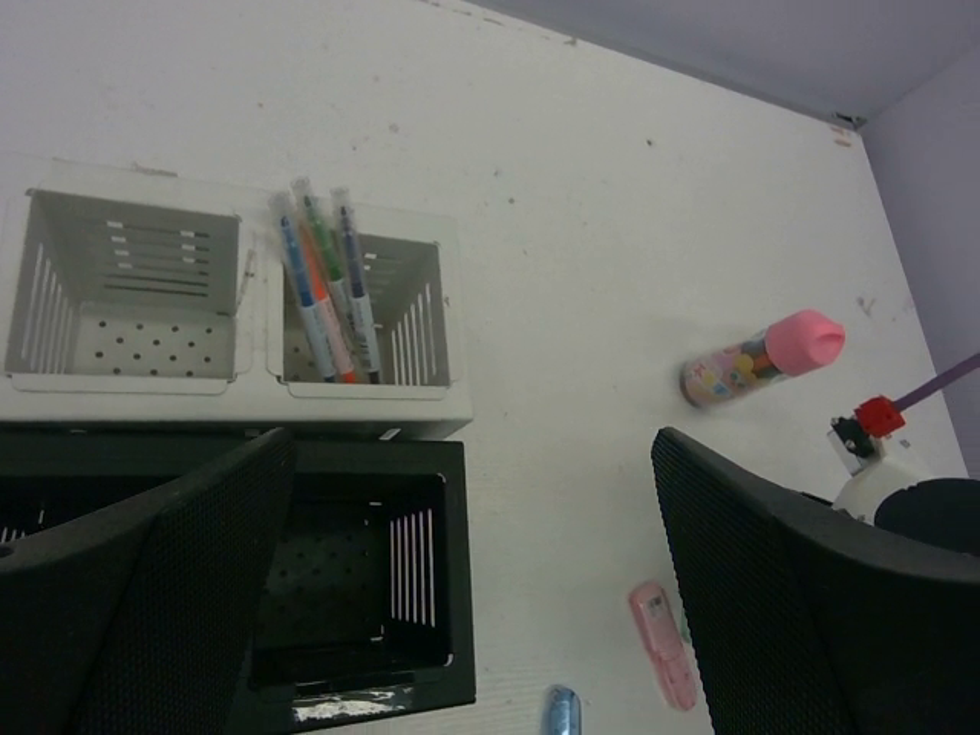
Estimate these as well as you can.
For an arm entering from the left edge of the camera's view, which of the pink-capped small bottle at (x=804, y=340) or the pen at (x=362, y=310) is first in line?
the pen

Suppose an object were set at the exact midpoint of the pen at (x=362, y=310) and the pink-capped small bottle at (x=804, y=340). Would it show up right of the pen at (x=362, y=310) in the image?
yes

